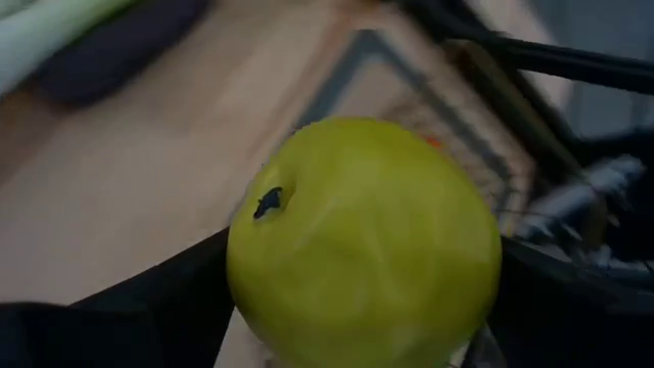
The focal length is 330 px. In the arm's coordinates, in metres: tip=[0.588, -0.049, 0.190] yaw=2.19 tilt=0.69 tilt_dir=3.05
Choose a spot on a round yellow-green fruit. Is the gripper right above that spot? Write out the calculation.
Round yellow-green fruit: pixel (364, 240)
Going straight down, the gripper lands at: (359, 244)
Offset right in the picture ≈ -0.020 m
Offset up in the picture ≈ 0.002 m
Picture right, in the arm's axes = (cos(yaw), sin(yaw)) = (cos(2.19), sin(2.19)) = (-0.580, 0.814)
Picture up, in the arm's axes = (-sin(yaw), cos(yaw)) = (-0.814, -0.580)
Move = offset right × picture right + offset up × picture up = -0.020 × (-0.580, 0.814) + 0.002 × (-0.814, -0.580) = (0.010, -0.017) m
Goal = tip + move = (0.588, -0.049) + (0.010, -0.017) = (0.598, -0.066) m
Length of the move = √(0.010² + (-0.017)²) = 0.01972 m
Lined up (within 0.02 m)? 0.01972 < 0.02, so yes
